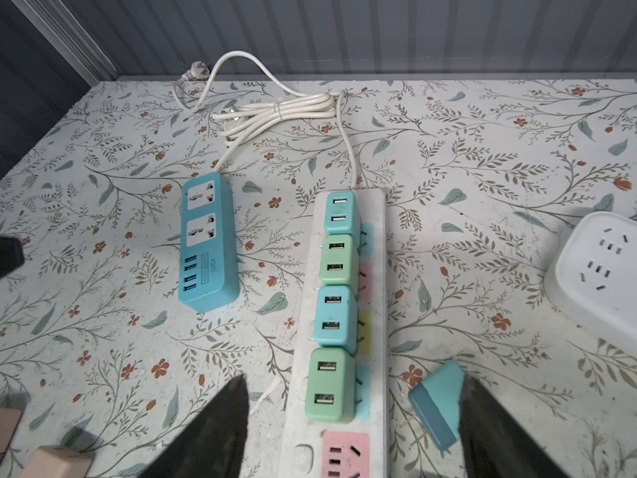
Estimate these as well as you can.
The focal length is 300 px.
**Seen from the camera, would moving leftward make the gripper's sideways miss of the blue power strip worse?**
no

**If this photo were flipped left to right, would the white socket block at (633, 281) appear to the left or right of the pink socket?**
left

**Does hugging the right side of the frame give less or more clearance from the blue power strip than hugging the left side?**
more

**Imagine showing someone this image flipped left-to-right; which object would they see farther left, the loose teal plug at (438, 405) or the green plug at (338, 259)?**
the loose teal plug

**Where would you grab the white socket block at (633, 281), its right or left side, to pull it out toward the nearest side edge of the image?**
right

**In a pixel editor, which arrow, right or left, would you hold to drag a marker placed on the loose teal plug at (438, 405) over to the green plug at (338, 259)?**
left

